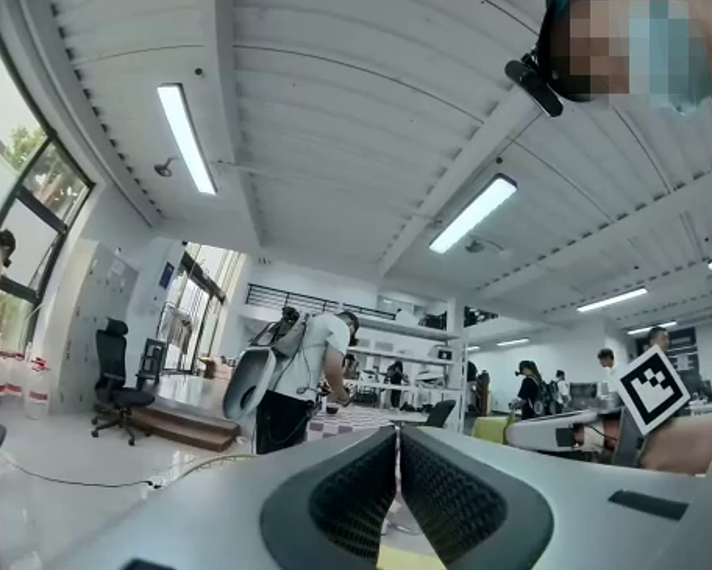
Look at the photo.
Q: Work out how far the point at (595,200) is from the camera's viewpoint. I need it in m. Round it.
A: 1.7
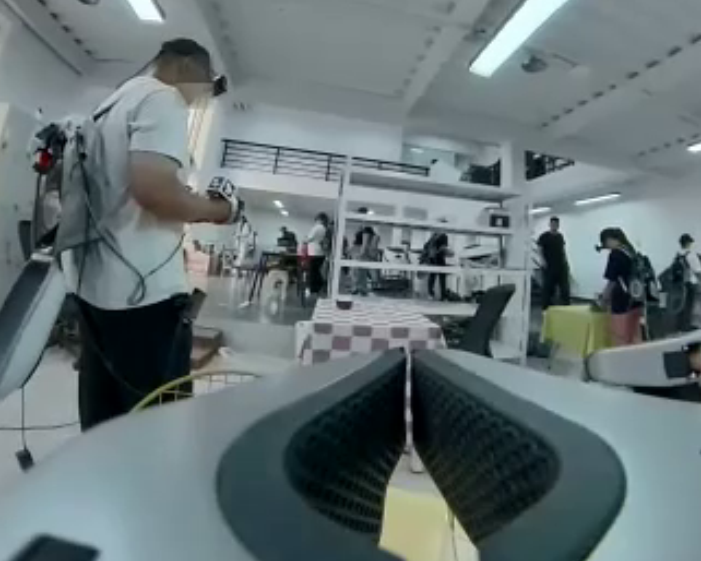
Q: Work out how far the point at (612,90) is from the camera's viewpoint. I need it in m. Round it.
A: 2.4
